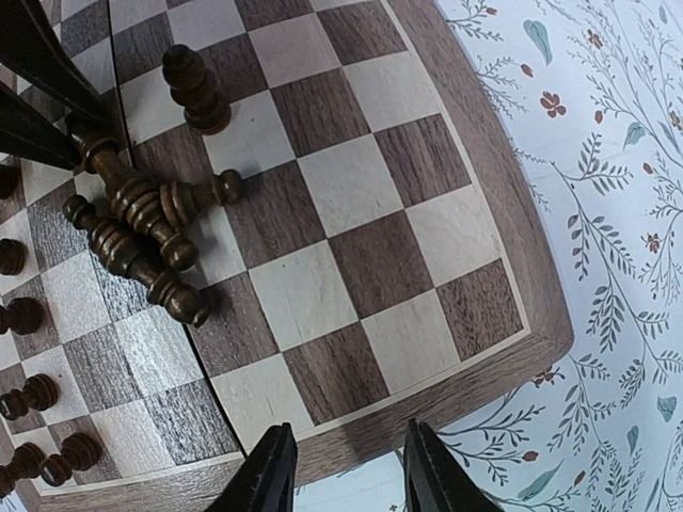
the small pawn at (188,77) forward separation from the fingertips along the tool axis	0.04 meters
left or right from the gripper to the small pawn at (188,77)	Left
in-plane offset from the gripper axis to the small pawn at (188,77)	Left: 0.04 meters, up: 0.09 meters
